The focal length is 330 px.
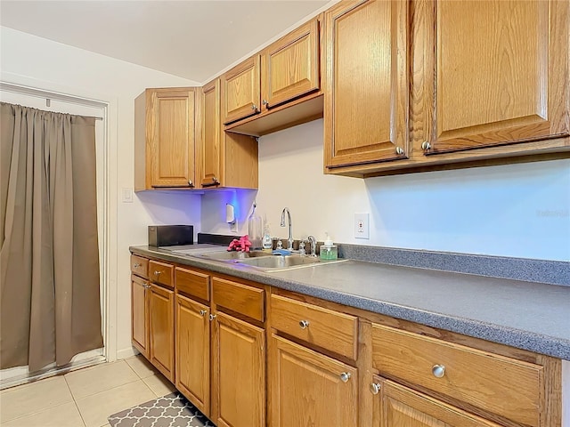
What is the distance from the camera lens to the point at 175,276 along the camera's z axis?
1.93 m

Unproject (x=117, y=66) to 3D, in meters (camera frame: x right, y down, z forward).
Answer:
(-1.30, -1.14, 2.55)

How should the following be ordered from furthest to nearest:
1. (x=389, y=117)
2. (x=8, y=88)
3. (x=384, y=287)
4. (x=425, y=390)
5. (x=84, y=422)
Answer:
(x=8, y=88), (x=84, y=422), (x=389, y=117), (x=384, y=287), (x=425, y=390)

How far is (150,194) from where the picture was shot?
2.71 m

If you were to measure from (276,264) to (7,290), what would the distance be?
1.76 meters

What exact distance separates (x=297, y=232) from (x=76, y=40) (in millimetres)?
2021

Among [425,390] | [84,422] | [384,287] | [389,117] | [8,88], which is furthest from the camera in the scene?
[8,88]

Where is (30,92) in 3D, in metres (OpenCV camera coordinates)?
(-1.72, -0.82, 2.23)

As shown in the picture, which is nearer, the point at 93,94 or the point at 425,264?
the point at 425,264

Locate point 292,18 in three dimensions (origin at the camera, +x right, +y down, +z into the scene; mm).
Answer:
(47, -1203, 2029)

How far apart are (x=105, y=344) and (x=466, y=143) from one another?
272 cm

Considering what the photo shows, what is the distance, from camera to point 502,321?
28.9 inches

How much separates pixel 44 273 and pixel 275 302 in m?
1.87

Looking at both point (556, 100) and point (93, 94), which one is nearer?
point (556, 100)

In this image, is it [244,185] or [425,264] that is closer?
[425,264]

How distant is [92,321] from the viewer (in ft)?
7.98

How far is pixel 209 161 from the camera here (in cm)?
230

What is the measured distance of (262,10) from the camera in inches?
76.2

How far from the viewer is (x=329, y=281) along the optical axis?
1.17 metres

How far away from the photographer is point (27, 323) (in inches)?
86.0

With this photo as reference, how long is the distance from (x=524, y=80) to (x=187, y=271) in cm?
165

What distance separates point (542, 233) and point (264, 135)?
1.69 metres

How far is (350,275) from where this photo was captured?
130 cm
